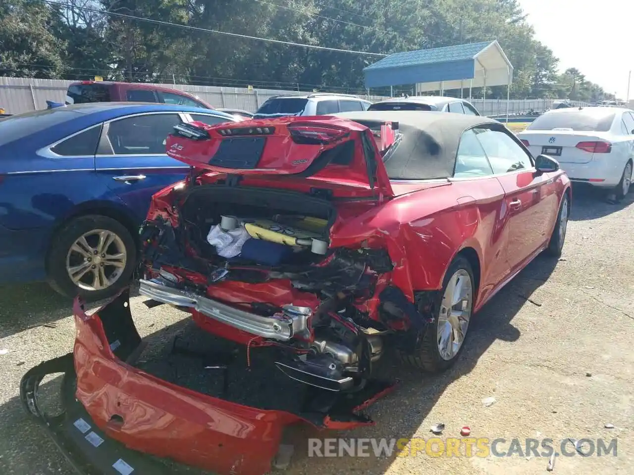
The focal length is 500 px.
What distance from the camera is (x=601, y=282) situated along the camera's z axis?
486 cm

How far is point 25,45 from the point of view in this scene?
2531 cm

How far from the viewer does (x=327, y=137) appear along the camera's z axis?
2488mm

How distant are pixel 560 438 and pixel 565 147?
6.40m

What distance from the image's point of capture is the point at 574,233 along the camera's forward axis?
666 cm

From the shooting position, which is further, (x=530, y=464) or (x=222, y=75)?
(x=222, y=75)

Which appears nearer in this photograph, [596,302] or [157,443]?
[157,443]

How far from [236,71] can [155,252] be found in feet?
110

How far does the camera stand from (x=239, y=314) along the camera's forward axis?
8.29 feet

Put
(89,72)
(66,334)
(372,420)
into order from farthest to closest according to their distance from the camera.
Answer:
(89,72), (66,334), (372,420)

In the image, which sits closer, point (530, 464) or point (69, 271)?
point (530, 464)

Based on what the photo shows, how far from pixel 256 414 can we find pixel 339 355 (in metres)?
0.56

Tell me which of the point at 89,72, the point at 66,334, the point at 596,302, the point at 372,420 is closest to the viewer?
the point at 372,420

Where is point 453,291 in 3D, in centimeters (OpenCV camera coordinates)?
(85, 33, 307)

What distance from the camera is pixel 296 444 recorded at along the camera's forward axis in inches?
101

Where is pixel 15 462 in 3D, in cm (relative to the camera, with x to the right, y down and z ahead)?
(-145, 108, 238)

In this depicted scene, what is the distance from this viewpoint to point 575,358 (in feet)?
11.3

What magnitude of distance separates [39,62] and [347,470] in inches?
1171

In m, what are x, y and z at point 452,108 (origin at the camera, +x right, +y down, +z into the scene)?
(3.20, -3.05, 11.72)

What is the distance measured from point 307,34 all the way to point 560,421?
37002mm

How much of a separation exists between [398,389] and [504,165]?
210 centimetres

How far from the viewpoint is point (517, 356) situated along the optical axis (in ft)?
11.4

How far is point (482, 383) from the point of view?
10.3 feet
